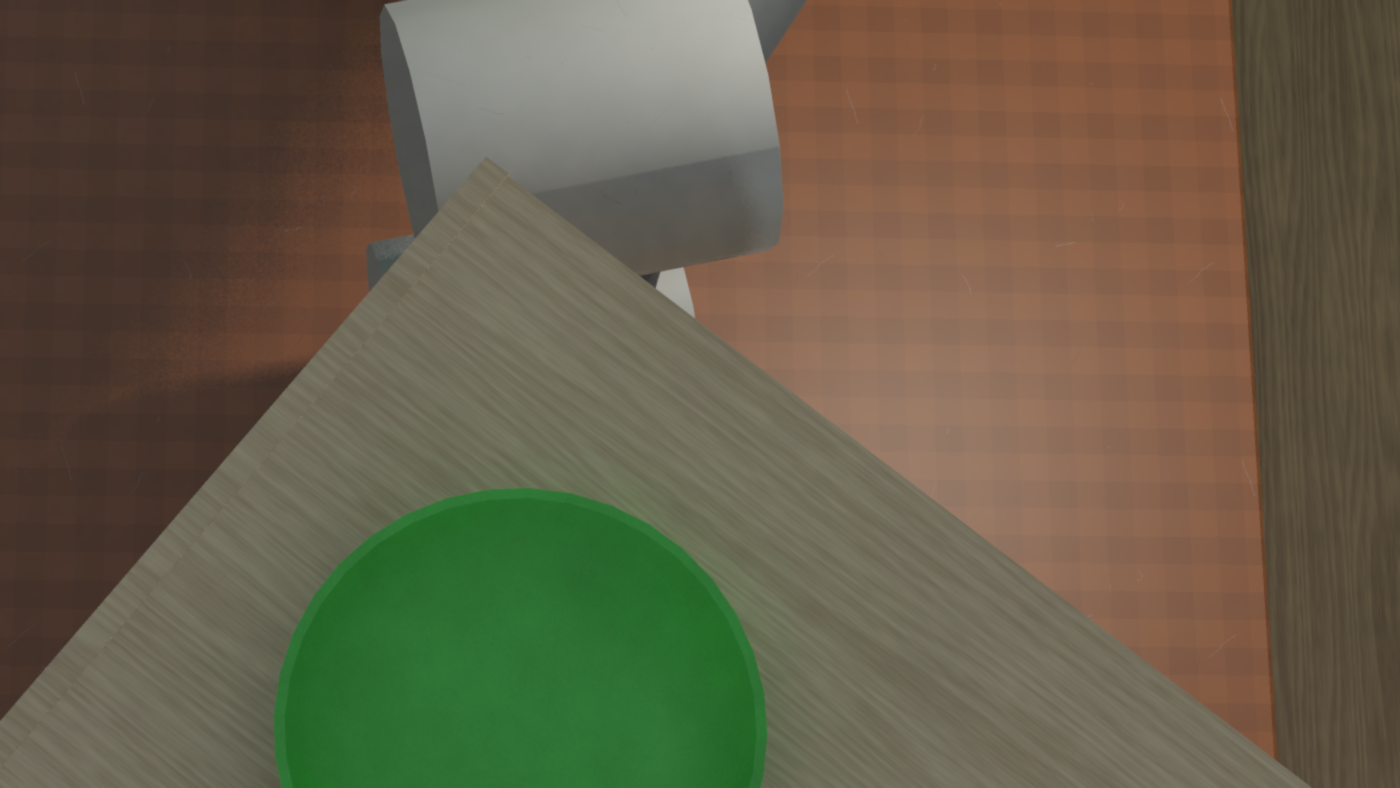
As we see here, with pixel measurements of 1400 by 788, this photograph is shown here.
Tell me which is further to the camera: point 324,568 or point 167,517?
point 167,517

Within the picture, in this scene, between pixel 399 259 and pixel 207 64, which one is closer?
pixel 399 259

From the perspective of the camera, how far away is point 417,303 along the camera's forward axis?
111.2 cm

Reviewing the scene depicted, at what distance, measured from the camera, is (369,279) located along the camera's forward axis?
1.544 meters

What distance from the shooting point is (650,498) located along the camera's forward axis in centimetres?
110.2

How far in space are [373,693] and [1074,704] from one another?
0.200 m

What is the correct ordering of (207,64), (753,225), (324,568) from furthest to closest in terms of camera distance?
(207,64) > (753,225) > (324,568)

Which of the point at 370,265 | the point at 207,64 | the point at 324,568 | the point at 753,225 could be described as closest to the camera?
the point at 324,568

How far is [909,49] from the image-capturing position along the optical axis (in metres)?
1.711

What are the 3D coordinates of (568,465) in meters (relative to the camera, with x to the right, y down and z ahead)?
(-0.038, 0.021, 1.102)

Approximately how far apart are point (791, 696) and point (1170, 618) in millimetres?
583

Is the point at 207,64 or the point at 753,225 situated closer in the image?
the point at 753,225

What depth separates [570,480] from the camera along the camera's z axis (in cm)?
110.1

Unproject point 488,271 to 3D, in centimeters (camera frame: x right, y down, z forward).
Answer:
(-6.2, -3.6, 111.7)

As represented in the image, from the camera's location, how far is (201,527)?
3.562ft

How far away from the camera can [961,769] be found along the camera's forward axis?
1.087 metres

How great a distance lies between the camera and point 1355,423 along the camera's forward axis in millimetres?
2615

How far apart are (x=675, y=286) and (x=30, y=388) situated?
31.0 centimetres

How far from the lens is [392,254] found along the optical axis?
1493 mm

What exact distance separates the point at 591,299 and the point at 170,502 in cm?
53.9

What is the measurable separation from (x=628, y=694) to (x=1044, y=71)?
27.43 inches

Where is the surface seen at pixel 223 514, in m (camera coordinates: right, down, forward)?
(-0.135, 0.034, 1.088)

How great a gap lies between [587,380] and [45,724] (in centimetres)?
18.3
